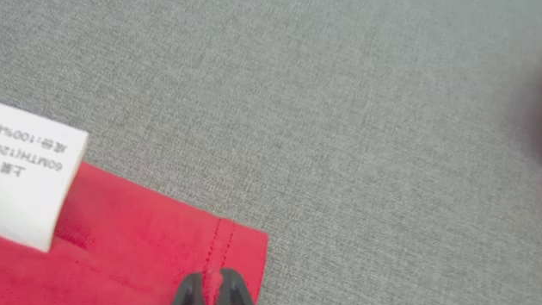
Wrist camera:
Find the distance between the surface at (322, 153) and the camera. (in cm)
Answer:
17.6 cm
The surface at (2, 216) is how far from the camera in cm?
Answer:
9.1 cm
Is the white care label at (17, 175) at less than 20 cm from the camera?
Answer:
yes
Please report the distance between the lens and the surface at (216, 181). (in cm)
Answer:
15.4 cm
